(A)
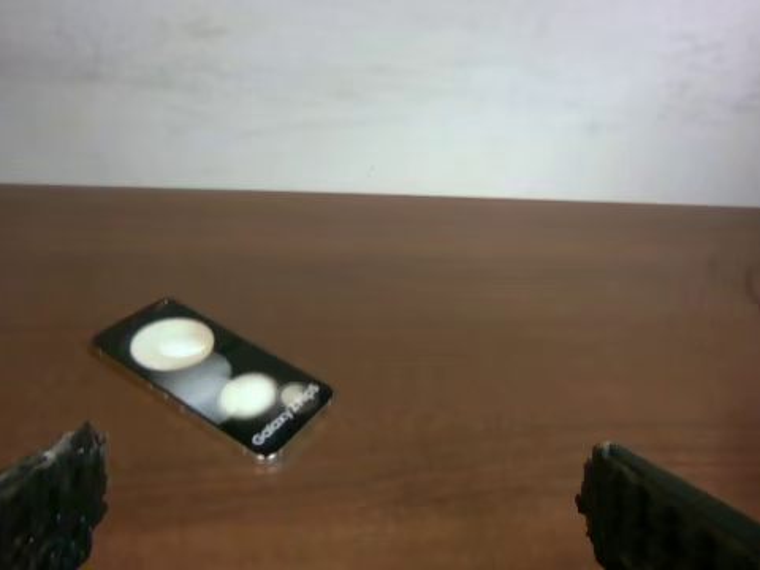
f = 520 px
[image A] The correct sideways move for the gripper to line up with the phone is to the left.
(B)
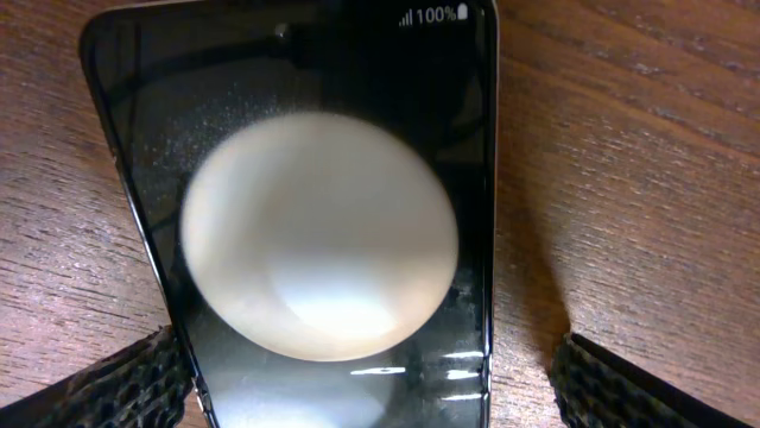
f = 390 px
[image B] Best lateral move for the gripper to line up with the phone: left.
